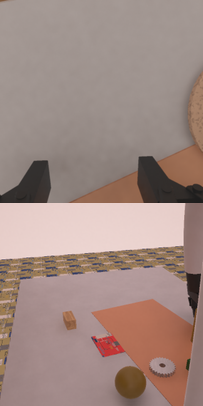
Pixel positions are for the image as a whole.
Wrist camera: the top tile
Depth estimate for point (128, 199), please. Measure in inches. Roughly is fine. Roughly 5 inches
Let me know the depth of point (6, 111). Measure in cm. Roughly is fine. Roughly 12 centimeters
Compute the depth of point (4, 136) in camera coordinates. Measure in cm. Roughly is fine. Roughly 13 centimeters
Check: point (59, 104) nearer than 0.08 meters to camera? No
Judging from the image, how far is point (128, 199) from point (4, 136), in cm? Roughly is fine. Roughly 10 centimeters
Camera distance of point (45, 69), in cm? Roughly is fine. Roughly 13 centimeters
